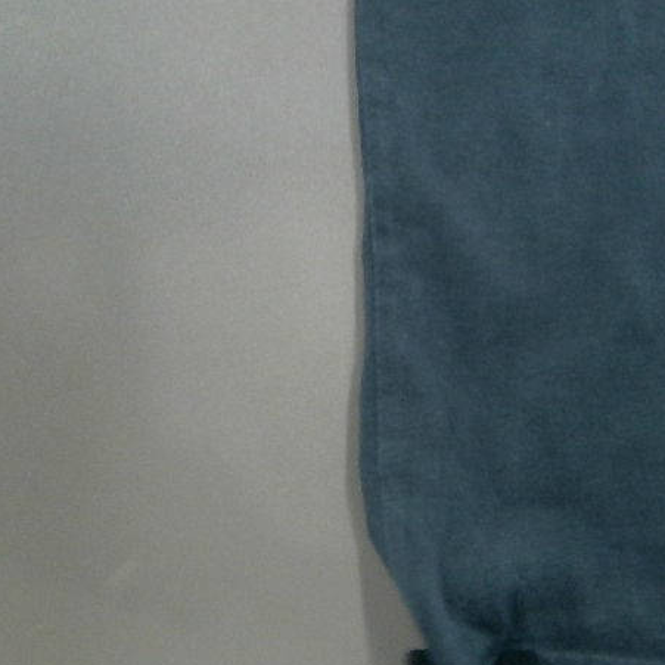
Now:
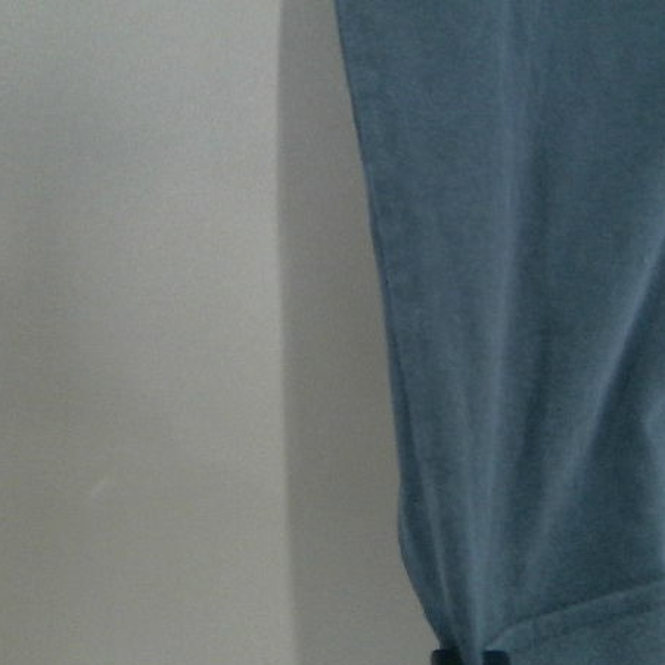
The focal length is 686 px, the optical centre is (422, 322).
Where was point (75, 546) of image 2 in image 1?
[95, 646]
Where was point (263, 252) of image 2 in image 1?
[319, 268]
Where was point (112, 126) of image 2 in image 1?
[131, 117]
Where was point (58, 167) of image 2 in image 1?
[66, 170]
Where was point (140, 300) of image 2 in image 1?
[169, 332]
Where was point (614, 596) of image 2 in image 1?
out of view
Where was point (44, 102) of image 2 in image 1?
[49, 91]
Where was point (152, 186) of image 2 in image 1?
[181, 190]
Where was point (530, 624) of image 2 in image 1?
out of view
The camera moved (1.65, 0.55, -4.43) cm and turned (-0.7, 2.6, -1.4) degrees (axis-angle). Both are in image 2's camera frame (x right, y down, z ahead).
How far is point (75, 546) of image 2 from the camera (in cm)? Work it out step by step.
Match in image 1: (95, 646)
Lens distortion: small
With the camera's turn undone = (95, 646) rotated by (0.7, -2.6, 1.4) degrees = (50, 635)
Shift in y = 635 - 546 = 89 px
Pixels from centre = 635 - 322 = 313 px
Depth = (focal length * move down - pixels from centre * move ahead) / shift = (686 * 0.55 - 313 * (-4.43)) / 89 = (377.3 - (-1386.59)) / 89 = 1763.89 / 89 = 19.8 cm
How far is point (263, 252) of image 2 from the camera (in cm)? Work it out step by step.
Match in image 1: (319, 268)
Lens distortion: small
With the camera's turn undone = (319, 268) rotated by (0.7, -2.6, 1.4) degrees = (288, 256)
Shift in x = 288 - 263 = 25 px
Pixels from centre = 288 - 422 = -134 px
Depth = (focal length * move right - pixels from centre * move ahead) / shift = (686 * 1.65 - (-134) * (-4.43)) / 25 = (1131.9 - 593.62) / 25 = 538.28 / 25 = 21.5 cm
